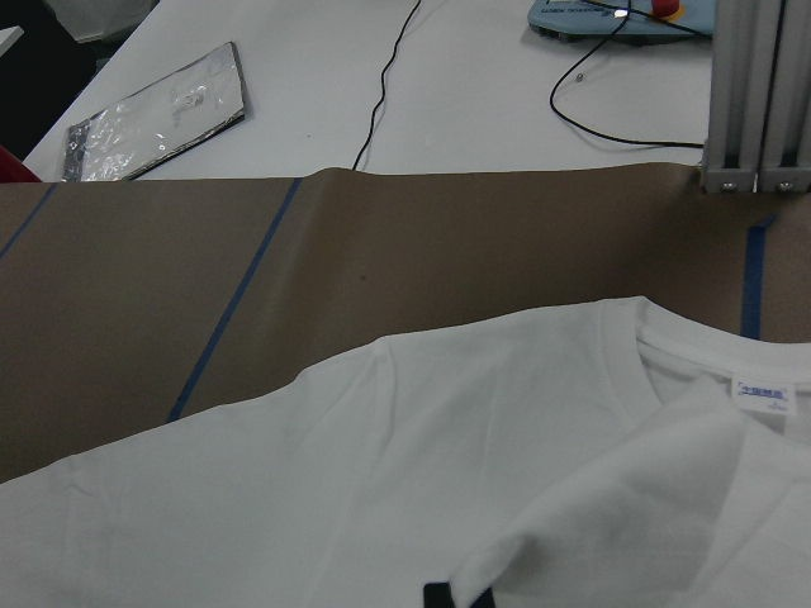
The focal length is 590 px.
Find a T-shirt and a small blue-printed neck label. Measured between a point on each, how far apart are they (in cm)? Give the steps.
T-shirt: pixel (561, 455), depth ≈ 34.6 cm
Small blue-printed neck label: pixel (753, 395), depth ≈ 32.7 cm
Difference across the image ≈ 10.9 cm
Depth difference = 34.6 − 32.7 = 1.9 cm
Straight-line distance = √(difference across the image² + depth difference²) = √(10.9² + 1.9²) = 11.1 cm
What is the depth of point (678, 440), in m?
0.244
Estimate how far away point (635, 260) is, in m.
0.403
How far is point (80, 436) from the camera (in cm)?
49.5
